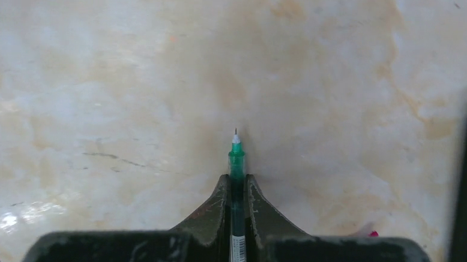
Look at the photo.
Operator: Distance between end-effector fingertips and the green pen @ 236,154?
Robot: 1.6 cm.
